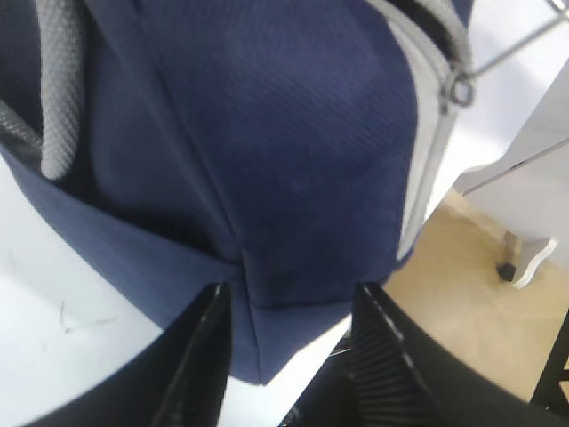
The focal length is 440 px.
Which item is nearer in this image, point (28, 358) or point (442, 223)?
point (28, 358)

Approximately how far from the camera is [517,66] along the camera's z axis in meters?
0.506

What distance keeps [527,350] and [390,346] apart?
1.413m

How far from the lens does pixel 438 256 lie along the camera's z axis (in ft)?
4.154

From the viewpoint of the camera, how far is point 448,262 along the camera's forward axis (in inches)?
49.99

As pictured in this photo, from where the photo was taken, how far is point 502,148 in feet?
1.486

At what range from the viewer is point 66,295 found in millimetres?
285

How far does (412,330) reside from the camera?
91 mm

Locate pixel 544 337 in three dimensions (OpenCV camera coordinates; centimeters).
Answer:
(76.1, 40.5, 129.7)

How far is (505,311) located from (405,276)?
0.332m

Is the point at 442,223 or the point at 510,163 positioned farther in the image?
the point at 442,223

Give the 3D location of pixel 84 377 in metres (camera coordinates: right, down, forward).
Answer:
(-0.125, 0.110, 0.273)

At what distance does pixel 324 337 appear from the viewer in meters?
0.328

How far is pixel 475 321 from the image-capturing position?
1.236m

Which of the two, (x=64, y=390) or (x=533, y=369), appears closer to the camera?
(x=64, y=390)

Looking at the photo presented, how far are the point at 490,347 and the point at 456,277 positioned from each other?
0.672ft

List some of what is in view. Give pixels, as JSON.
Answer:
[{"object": "bag", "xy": [268, 133]}, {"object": "grey webbing handle", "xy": [56, 89]}]

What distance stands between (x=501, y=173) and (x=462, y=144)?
813 mm
